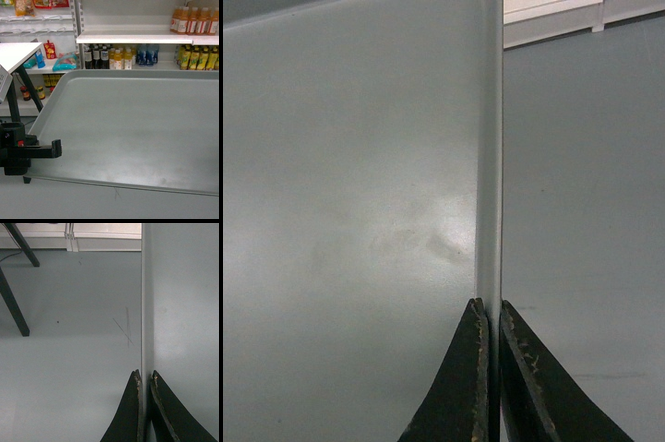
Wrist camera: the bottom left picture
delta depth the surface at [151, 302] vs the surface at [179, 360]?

About 2 centimeters

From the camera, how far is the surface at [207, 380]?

About 10 centimeters

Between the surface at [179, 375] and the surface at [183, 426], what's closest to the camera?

The surface at [183, 426]

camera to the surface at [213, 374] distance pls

About 10 centimeters

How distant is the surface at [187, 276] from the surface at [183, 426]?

About 9 centimeters

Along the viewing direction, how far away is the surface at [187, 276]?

About 12 centimeters

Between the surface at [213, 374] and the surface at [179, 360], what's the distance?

About 2 centimeters

